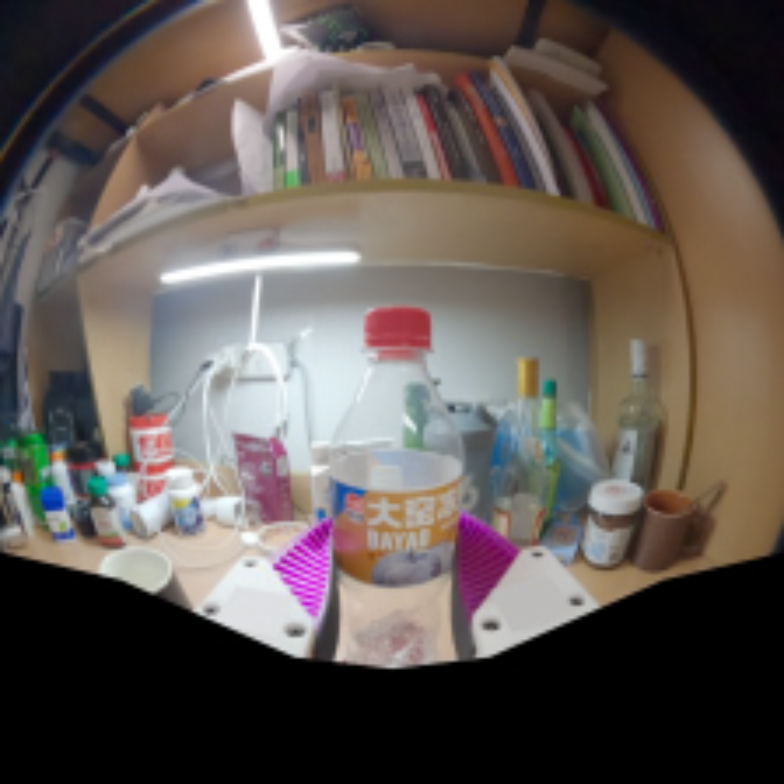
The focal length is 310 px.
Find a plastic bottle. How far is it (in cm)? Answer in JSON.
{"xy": [397, 456], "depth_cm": 9.7}
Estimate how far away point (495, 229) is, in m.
0.36
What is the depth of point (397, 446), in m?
0.10
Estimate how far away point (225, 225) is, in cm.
30.9
